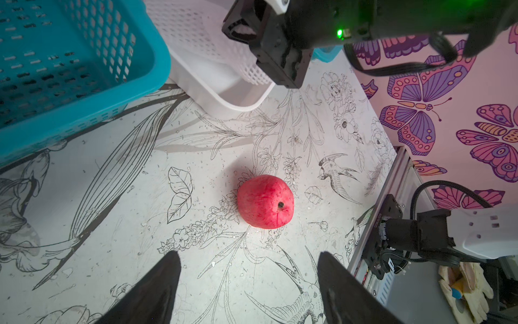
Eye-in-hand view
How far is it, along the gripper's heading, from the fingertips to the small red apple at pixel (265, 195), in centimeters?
~11.9 centimeters
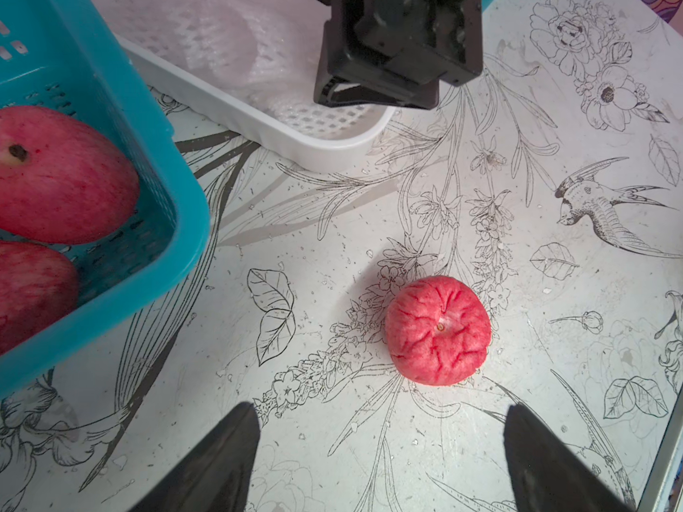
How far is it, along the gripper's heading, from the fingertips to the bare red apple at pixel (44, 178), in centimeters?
~10.1 centimeters
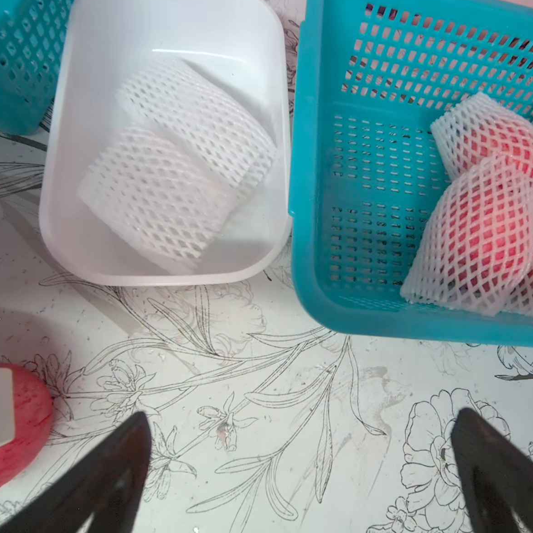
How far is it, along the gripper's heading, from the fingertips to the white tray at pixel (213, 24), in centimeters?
~29.2 centimeters
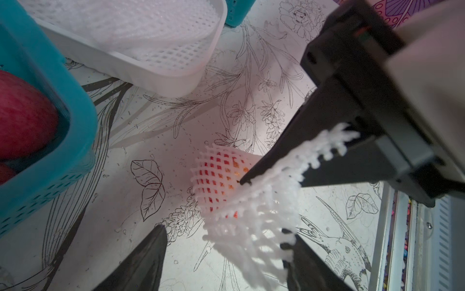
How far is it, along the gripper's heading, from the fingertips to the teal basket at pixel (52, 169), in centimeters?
~1.2 centimeters
